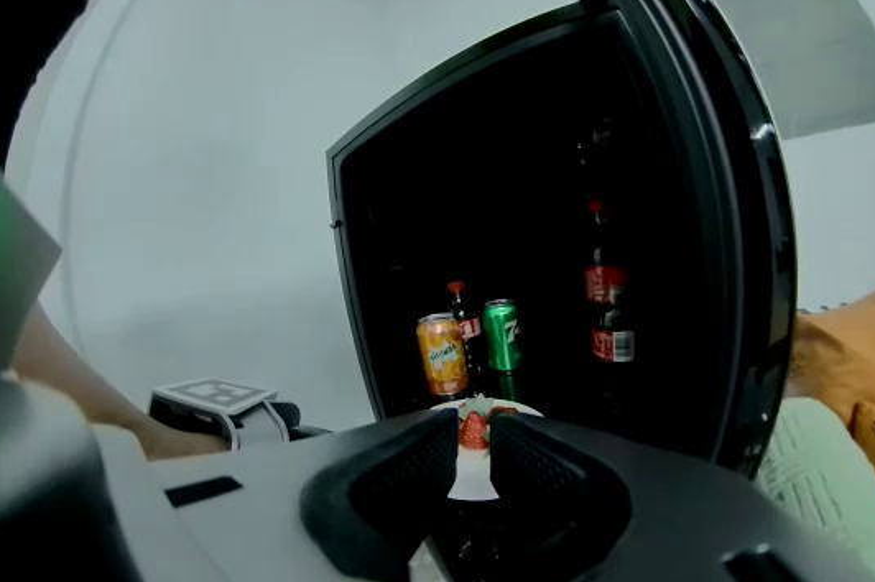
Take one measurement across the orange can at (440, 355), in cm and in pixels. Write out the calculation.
Real size ≈ 6.0 cm
Edge pixels: (421, 358), (464, 352)
Size in the image = √((464 − 421)² + (358 − 352)²) = 43 px
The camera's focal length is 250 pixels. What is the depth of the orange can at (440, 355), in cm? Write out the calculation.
Distance = focal length × real size / size in the image = 250 × 6.0 / 43 = 34.9 cm
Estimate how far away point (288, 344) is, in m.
0.50
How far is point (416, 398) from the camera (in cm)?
35.1
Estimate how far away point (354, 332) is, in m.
0.31
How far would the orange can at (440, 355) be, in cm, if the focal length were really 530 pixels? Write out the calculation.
Distance = focal length × real size / size in the image = 530 × 6.0 / 43 = 74.0 cm
